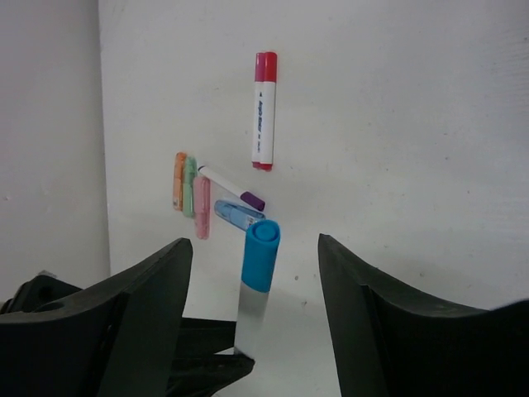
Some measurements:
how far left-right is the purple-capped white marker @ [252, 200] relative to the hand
9 millimeters left
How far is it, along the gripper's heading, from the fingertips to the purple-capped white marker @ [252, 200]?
158 millimeters
